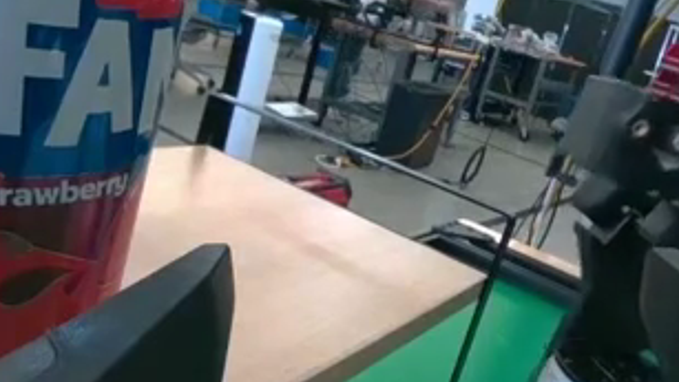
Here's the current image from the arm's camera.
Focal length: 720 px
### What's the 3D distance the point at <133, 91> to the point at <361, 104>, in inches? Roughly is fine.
Measured point to point, the point at <133, 91> and the point at <361, 104> are 148 inches apart.

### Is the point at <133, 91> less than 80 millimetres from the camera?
nope

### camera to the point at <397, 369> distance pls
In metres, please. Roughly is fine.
Relative to the camera, the point at <397, 369> sits at a depth of 0.54 metres.

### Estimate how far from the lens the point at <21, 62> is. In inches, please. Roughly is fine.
The range from the camera to the point at <21, 62> is 5 inches.

